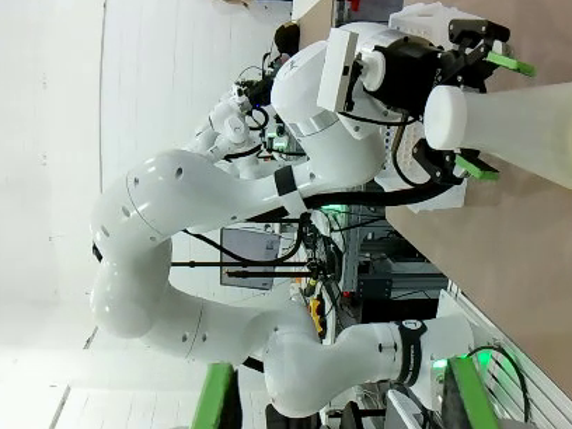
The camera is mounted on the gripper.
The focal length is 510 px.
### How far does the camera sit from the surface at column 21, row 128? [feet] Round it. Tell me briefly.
13 feet or so.

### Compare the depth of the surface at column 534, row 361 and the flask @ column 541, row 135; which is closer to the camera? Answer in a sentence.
The closer one is the flask @ column 541, row 135.

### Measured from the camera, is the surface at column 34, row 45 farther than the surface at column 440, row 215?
Yes.

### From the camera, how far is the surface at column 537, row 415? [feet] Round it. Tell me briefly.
Depth: 2 feet.

